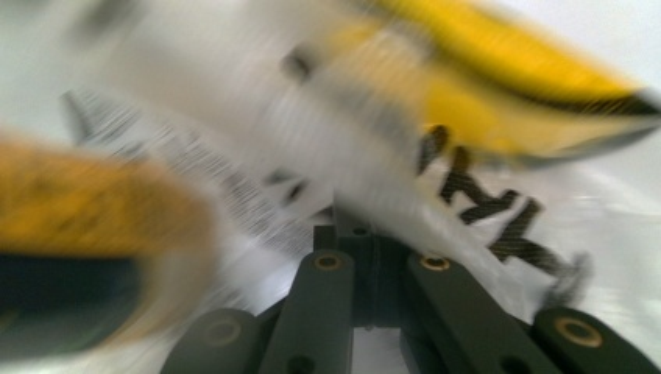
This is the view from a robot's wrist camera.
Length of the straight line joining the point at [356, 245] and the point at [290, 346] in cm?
Around 3.3 cm.
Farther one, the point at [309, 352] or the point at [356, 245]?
The point at [356, 245], it's more distant.
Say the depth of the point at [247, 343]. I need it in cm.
5.1 cm, roughly.
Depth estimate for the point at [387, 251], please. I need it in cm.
Depth: 7.7 cm.
